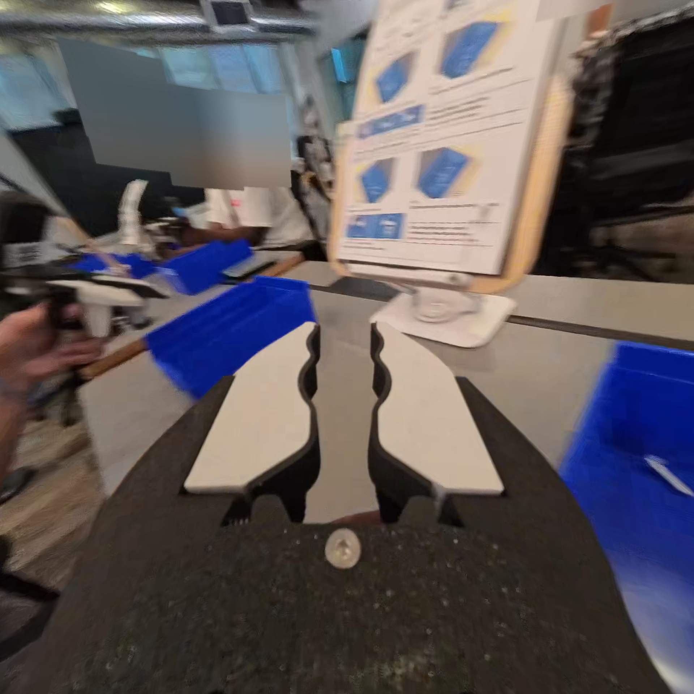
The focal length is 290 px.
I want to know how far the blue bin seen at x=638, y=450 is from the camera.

~27.5 cm.

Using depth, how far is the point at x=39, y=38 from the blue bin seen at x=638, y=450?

~554.5 cm.

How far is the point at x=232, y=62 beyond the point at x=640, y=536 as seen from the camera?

~442.3 cm.

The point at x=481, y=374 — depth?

~40.5 cm.

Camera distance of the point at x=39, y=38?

~303.7 cm.

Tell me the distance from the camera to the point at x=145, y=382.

~63.4 cm.

